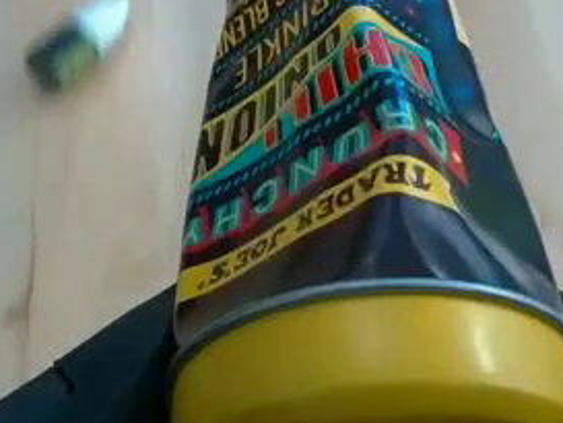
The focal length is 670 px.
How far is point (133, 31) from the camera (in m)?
0.283
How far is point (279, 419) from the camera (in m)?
0.062
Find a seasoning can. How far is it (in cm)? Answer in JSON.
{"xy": [384, 421], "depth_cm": 6.1}
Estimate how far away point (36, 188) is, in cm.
24.7
